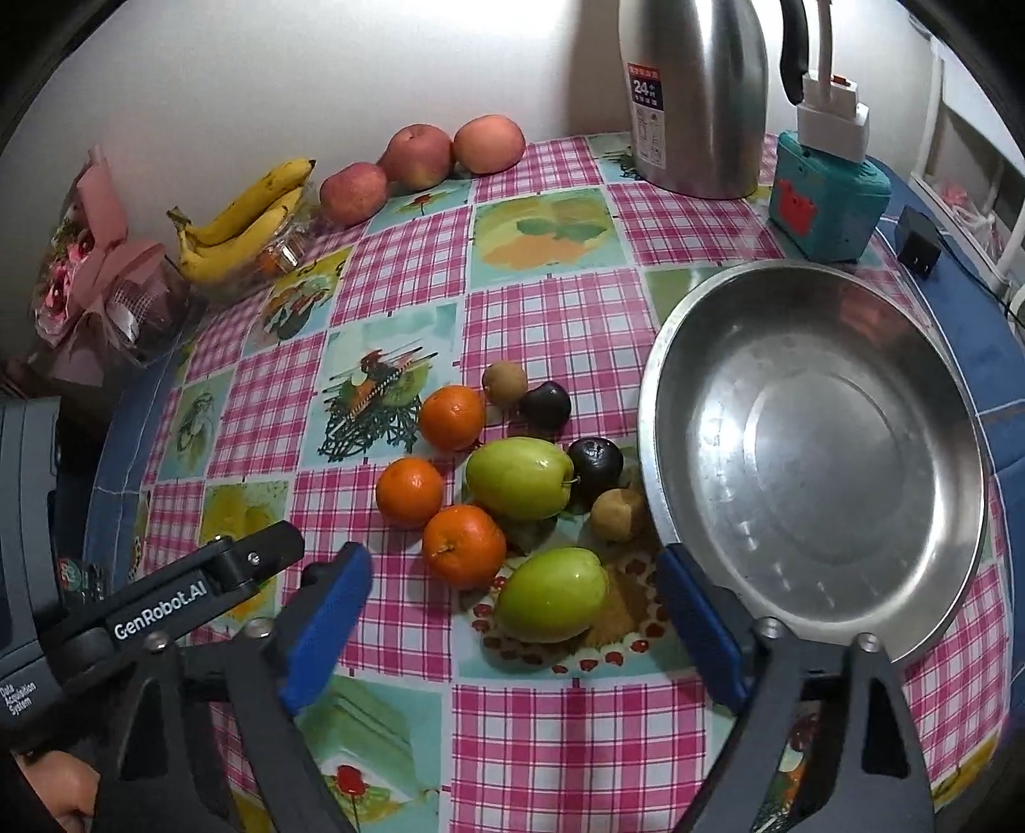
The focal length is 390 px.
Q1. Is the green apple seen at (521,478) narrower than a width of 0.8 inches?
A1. no

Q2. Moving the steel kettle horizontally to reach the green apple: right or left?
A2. left

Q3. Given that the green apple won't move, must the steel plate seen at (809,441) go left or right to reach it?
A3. left

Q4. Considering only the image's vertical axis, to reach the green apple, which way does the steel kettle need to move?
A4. down

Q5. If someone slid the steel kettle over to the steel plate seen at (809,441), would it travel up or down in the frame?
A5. down

